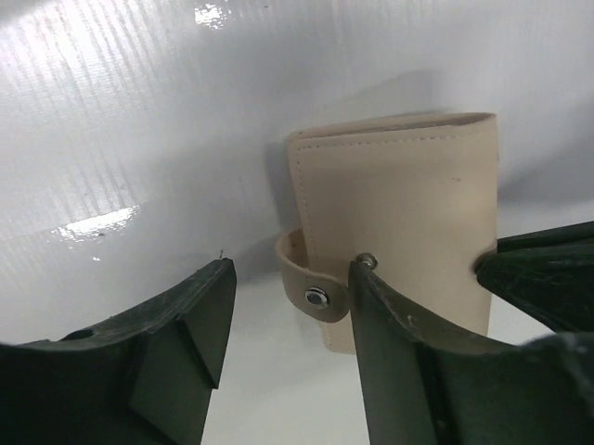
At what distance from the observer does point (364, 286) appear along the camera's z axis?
0.376ft

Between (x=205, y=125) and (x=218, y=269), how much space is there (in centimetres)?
5.4

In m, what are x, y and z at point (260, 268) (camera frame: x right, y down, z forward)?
(-0.018, 0.019, 0.167)

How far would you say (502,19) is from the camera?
0.145 m

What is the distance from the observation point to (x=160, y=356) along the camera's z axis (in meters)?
0.078

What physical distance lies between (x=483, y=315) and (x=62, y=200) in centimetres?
17.4

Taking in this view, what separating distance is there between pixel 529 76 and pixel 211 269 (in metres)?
0.158

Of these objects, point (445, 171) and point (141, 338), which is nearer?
point (141, 338)

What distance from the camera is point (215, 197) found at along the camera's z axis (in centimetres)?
14.9

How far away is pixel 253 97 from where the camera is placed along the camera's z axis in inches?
5.37

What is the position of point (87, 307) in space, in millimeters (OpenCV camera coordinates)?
(-91, 35, 156)

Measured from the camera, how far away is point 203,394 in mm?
112

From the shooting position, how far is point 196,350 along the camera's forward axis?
102 mm

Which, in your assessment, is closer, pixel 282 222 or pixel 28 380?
pixel 28 380

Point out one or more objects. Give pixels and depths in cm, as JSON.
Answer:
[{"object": "holder", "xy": [399, 195], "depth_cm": 12.7}]

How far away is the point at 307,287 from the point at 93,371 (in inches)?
3.56

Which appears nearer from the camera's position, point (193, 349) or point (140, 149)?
point (193, 349)

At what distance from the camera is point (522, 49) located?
0.152 meters
